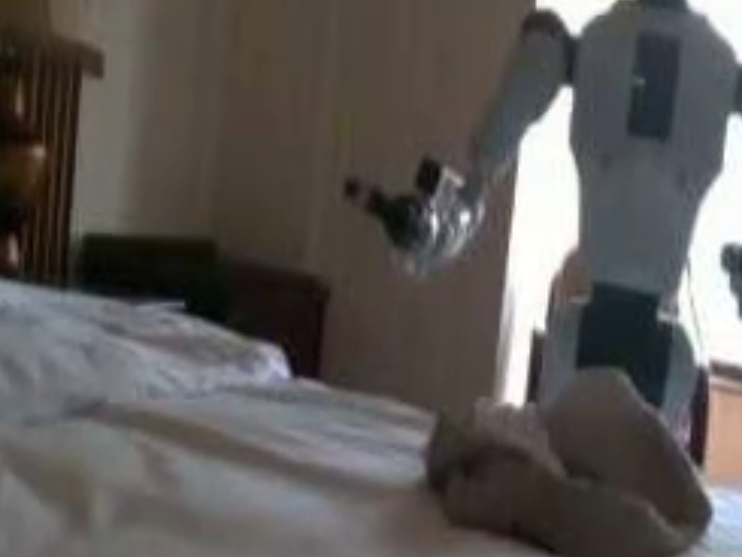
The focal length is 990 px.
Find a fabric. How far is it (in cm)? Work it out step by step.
Location: (531, 458)
Edge pixels: (449, 517), (681, 449)
Span in pixels = √((681 − 449)² + (517 − 449)²) = 242 px
Physical span ≈ 29.4 cm
Depth = focal length × physical span ÷ span in pixels = 990 × 29.4 ÷ 242 = 120.3 cm
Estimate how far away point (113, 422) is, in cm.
123.2
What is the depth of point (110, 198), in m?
3.13
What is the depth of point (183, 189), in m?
3.58
